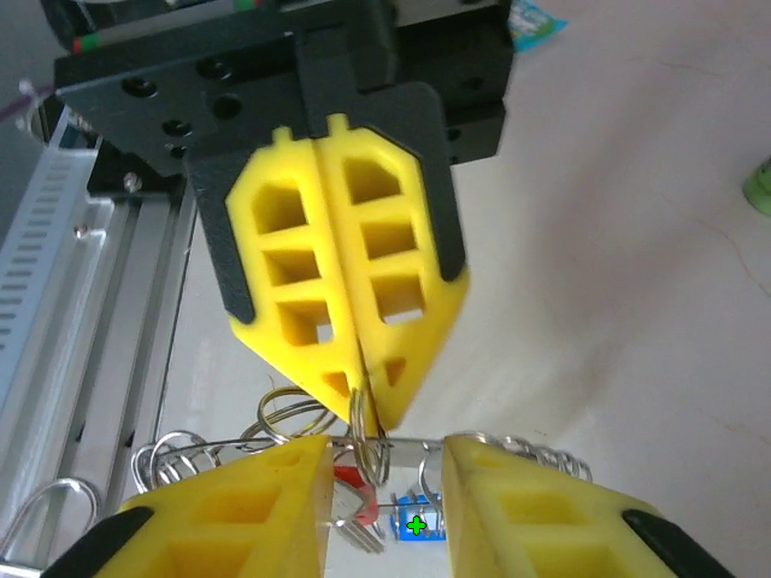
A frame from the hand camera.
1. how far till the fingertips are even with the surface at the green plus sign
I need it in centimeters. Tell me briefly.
About 10.0 cm, forward only.
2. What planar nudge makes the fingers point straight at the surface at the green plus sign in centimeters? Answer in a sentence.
That's 1.5 cm right and 15.5 cm down.
